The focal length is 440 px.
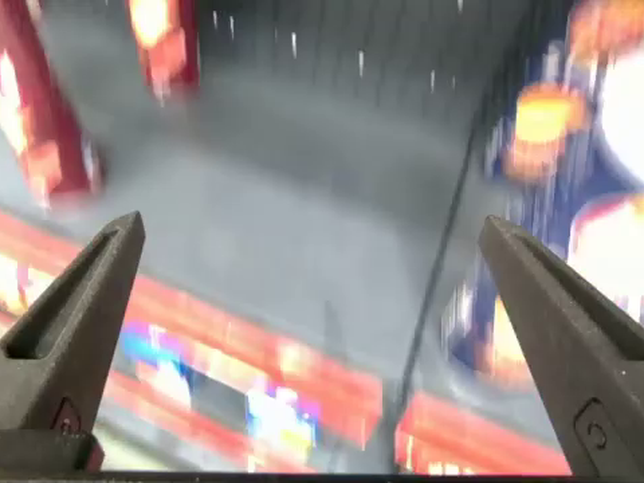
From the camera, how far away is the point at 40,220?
360mm

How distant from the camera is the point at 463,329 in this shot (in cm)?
29.3

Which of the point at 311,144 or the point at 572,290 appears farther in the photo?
the point at 311,144

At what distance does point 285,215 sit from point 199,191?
8.3 centimetres

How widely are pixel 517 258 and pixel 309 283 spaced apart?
255 mm

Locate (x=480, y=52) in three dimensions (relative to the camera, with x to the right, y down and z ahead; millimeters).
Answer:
(145, -172, 418)

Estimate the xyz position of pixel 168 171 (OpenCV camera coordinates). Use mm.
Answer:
(-146, -67, 412)

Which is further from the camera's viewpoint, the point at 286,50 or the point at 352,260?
the point at 286,50

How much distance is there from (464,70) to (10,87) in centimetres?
37.9

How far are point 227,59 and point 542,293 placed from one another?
494 mm

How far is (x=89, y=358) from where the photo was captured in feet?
0.28

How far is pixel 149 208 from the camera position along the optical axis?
382 mm

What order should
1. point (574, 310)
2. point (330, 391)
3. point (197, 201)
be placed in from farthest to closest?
point (197, 201)
point (330, 391)
point (574, 310)

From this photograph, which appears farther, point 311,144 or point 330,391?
point 311,144

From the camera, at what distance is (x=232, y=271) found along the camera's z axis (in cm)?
35.5

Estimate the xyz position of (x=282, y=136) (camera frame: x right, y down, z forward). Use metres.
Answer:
(-0.041, -0.109, 0.458)

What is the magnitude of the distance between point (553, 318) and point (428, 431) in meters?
0.24

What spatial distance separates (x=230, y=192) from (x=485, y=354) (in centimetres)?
24.9

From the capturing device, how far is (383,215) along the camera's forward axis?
0.41 m

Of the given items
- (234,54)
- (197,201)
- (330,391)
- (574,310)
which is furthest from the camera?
(234,54)

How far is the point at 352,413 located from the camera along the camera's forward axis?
1.038ft

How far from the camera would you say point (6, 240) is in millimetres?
347

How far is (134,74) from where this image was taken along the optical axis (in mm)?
499
